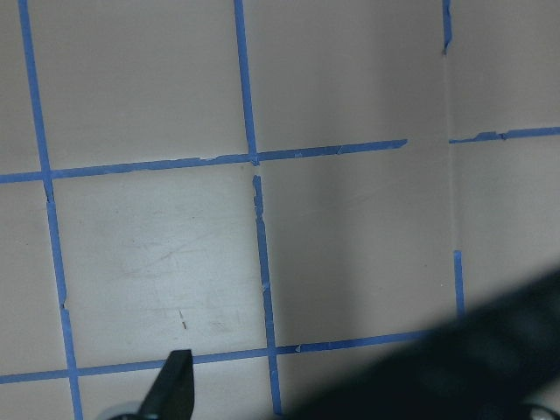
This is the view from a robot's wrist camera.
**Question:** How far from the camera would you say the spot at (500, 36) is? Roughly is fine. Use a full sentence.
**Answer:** The camera is separated from the spot at (500, 36) by 49cm.

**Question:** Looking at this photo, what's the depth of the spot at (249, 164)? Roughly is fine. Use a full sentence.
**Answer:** From the look of it, the spot at (249, 164) is 48cm from the camera.

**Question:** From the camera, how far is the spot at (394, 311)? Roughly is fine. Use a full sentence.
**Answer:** The spot at (394, 311) has a depth from the camera of 51cm.

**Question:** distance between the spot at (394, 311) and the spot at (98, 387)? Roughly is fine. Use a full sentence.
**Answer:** The spot at (394, 311) and the spot at (98, 387) are 38cm apart.

